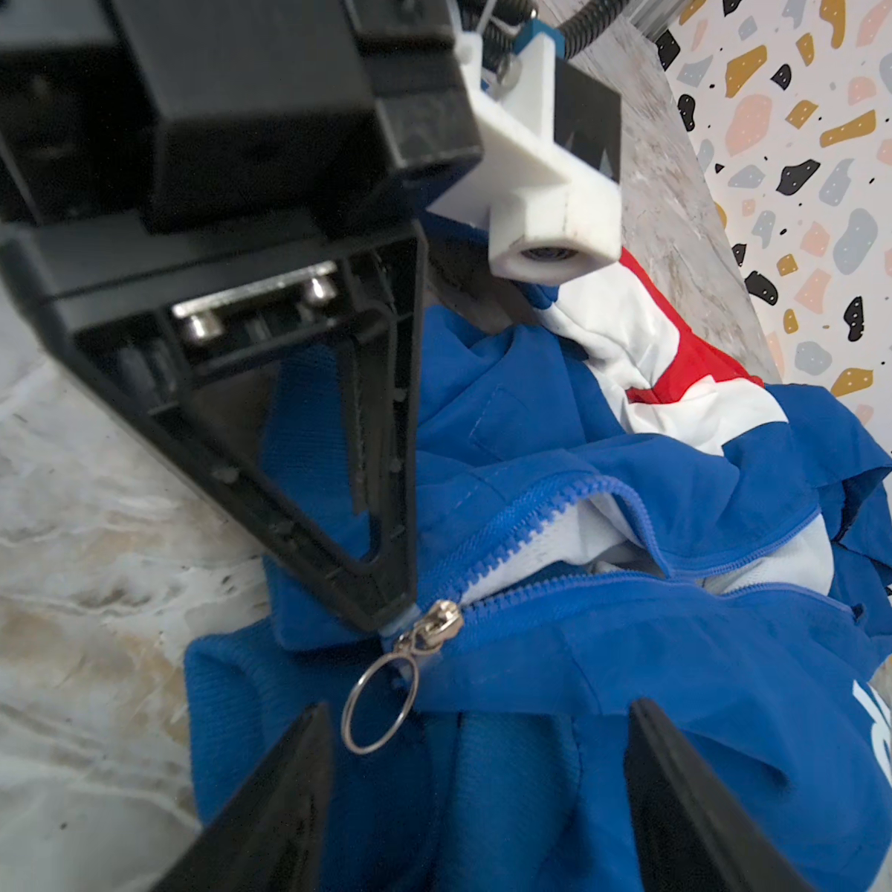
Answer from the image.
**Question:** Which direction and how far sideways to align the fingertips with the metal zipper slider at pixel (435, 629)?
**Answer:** left 0.010m

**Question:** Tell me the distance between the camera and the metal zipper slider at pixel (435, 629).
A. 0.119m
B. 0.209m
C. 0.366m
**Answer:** A

